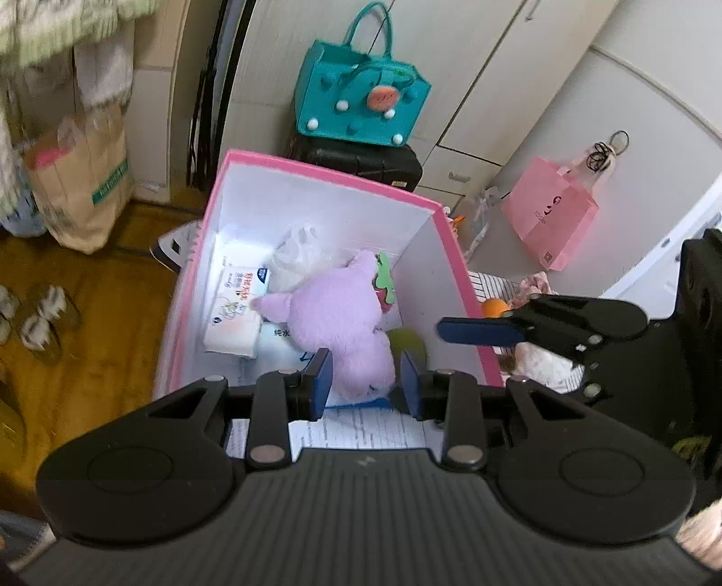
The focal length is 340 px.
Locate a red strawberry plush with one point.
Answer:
[386,288]

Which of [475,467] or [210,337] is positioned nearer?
[475,467]

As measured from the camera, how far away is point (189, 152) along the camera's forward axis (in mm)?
1075

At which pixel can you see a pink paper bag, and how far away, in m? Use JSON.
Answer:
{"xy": [550, 221], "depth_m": 0.929}

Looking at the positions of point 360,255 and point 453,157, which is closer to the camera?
point 360,255

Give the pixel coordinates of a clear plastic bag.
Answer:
(297, 257)

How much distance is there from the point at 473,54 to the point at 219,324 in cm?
98.7

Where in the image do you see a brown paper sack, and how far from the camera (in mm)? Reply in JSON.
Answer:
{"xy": [85, 189], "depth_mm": 605}

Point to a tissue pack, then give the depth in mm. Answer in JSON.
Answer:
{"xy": [235, 315], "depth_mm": 251}

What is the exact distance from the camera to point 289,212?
0.300 m

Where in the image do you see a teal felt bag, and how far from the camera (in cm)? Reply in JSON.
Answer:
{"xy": [361, 90], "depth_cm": 67.3}

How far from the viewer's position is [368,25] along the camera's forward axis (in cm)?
67.9

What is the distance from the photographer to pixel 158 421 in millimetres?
62

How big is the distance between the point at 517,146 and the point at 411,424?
3.920 ft

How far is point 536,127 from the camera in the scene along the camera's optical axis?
3.493ft

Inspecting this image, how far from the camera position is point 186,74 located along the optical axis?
79.1 centimetres

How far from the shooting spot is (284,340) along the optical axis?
0.270 metres

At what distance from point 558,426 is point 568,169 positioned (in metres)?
1.113

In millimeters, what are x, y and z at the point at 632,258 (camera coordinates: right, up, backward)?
(745, 55, -713)

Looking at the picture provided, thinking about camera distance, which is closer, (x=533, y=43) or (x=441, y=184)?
(x=533, y=43)

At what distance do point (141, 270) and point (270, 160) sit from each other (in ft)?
3.055

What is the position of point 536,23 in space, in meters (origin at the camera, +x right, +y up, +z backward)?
(0.528, 0.776, -0.701)

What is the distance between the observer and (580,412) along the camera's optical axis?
0.068 m
